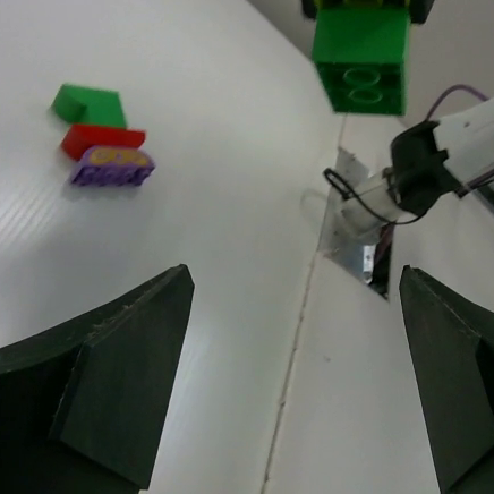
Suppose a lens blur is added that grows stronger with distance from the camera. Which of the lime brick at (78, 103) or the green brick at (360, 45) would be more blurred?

the lime brick

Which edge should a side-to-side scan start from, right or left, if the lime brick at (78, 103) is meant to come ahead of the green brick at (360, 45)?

left

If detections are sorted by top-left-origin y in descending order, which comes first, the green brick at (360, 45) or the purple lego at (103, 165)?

the purple lego

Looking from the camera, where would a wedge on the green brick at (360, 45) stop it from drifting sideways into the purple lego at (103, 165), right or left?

left

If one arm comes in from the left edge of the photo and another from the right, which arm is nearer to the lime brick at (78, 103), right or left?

left

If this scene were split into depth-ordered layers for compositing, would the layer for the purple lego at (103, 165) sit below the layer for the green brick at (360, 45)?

yes

